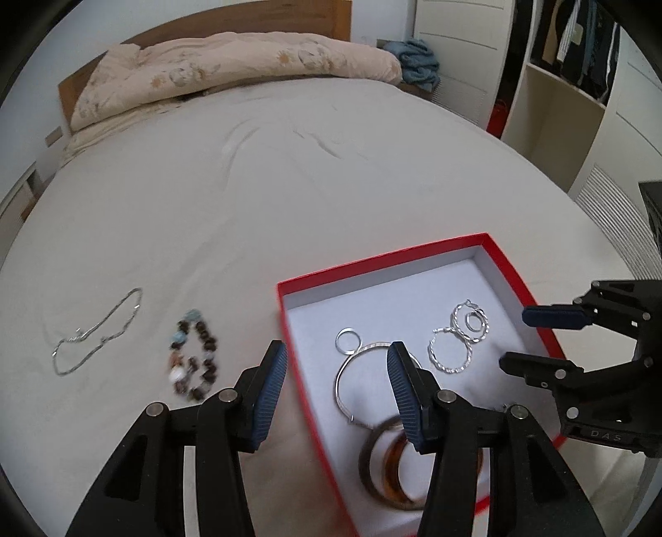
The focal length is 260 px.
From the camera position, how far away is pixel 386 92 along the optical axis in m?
0.736

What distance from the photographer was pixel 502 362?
135 mm

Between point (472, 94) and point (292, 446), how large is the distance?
1648 millimetres

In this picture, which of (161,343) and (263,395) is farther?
(161,343)

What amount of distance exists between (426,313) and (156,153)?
2.049ft

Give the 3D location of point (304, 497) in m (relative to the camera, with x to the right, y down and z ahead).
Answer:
(-0.021, 0.145, 0.124)

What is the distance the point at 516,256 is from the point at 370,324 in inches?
8.57

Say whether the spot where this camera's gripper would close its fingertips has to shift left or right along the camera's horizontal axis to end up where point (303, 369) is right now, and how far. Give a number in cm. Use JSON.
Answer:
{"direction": "left", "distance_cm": 2.4}

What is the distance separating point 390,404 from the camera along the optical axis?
6.52 inches

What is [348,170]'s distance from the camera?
1.128 ft

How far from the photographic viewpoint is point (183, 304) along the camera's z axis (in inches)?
8.11

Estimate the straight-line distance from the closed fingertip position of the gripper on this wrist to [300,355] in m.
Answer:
0.066

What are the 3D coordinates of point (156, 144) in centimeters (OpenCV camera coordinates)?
(-46.1, -35.1, 46.0)

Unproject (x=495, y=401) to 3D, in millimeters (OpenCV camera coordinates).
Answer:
(130, 98, 162)

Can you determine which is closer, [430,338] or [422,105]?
[430,338]

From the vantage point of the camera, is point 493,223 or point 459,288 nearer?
point 459,288

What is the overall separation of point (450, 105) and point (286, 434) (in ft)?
5.658

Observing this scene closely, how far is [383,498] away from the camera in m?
0.123

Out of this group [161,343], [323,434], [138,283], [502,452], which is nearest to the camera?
[502,452]

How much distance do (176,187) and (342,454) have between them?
1.344ft

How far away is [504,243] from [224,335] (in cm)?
33.2

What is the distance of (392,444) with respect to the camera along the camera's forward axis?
147 mm

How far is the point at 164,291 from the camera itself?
21.3 centimetres

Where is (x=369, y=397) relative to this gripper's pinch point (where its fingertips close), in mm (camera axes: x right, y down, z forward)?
(24, 48, 38)

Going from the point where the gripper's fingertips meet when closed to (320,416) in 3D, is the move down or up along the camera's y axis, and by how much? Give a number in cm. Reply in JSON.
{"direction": "down", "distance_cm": 5.9}

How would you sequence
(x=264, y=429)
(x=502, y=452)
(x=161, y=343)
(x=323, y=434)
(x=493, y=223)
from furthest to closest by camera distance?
(x=493, y=223) > (x=161, y=343) > (x=323, y=434) > (x=264, y=429) > (x=502, y=452)

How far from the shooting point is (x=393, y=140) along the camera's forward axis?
0.430 meters
